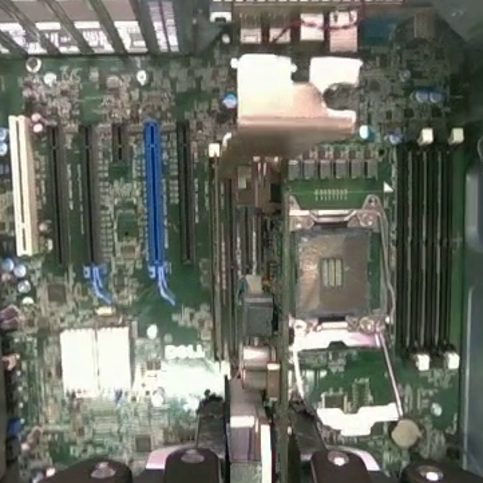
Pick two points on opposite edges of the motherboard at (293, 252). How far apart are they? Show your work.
Actual span: about 30.4 cm
Endpoints: (2, 273), (461, 240)
Span in pixels = sqrt((461 - 2)^2 + (273 - 240)^2) = 460 px
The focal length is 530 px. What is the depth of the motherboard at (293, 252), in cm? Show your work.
Depth = focal length * actual span / span in pixels = 530 * 30.4 / 460 = 35.0 cm
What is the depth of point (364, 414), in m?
0.315
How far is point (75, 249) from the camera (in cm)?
34.2
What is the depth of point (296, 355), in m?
0.347
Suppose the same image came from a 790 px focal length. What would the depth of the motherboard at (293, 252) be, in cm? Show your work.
Depth = focal length * actual span / span in pixels = 790 * 30.4 / 460 = 52.2 cm
